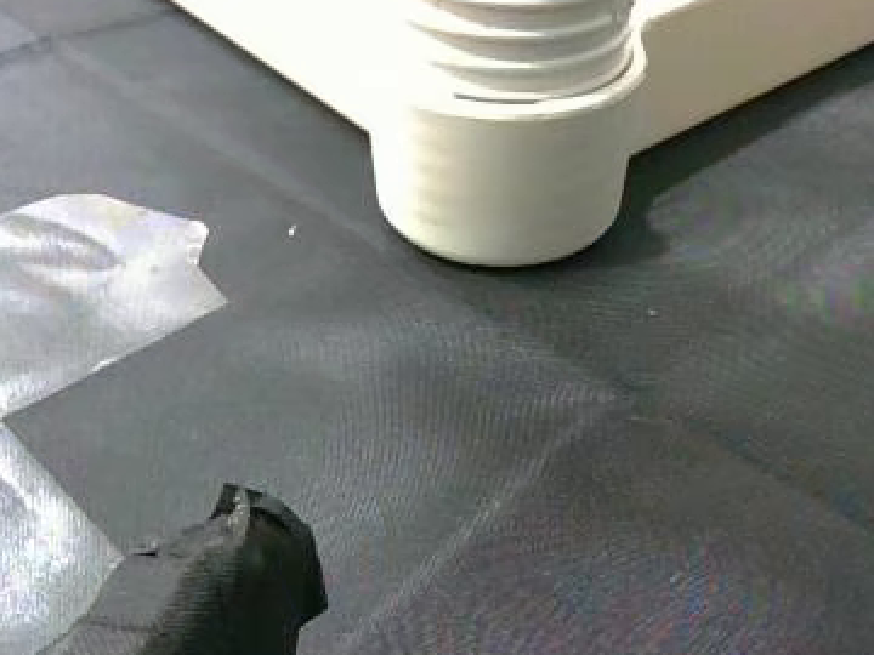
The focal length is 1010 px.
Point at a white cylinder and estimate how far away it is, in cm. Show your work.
Position in the image: (501, 134)
Edge pixels: (394, 50), (639, 50)
Size in pixels = 639 - 394 = 245 px
Actual size ≈ 4.6 cm
Distance from the camera = focal length × actual size / size in pixels = 1010 × 4.6 / 245 = 19.0 cm
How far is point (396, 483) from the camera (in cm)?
16.4
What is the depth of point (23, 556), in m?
0.148
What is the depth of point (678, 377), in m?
0.188
